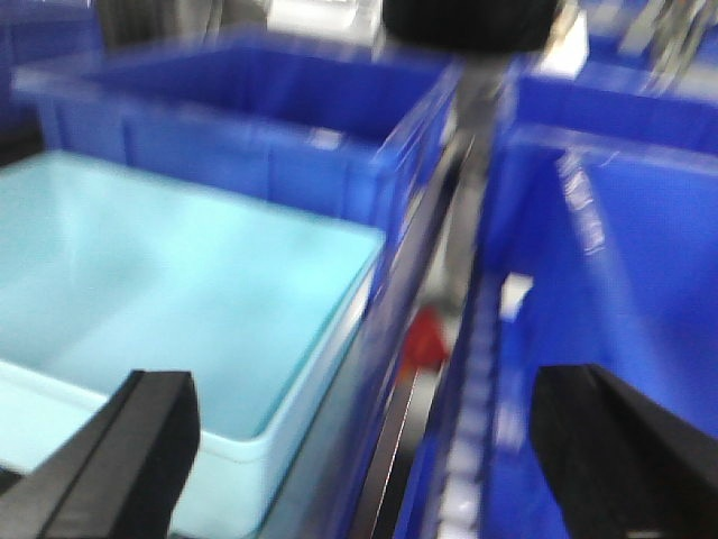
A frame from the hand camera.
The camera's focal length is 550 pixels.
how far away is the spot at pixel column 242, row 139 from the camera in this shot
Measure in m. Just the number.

0.492

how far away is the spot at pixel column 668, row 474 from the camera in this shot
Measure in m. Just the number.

0.084

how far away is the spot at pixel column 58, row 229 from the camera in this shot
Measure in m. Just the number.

0.527

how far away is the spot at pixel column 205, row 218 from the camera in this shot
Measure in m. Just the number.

0.513

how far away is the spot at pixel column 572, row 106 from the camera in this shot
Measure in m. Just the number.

0.879

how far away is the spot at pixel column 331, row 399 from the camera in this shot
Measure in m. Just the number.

0.409

